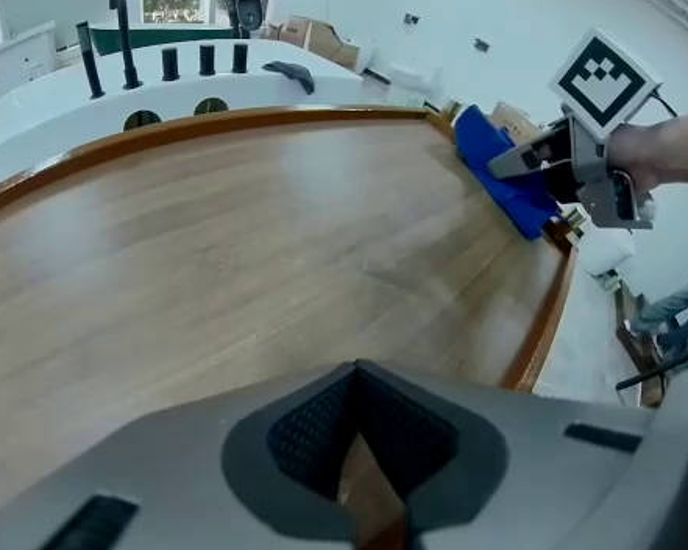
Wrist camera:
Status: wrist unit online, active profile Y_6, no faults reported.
**Question:** What depth would a depth sensor at the camera report for pixel <409, 108>? (Unit: centimeters) Just the number.
**Answer:** 28.4

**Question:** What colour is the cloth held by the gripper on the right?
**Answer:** The cloth held by the gripper is blue.

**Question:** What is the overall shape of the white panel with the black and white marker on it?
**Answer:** A square

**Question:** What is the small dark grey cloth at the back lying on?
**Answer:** It is lying on the white surface behind the wooden tabletop.

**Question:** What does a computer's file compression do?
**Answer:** It makes files take up less storage space by encoding their data more efficiently.

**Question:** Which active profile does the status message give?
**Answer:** Y_6

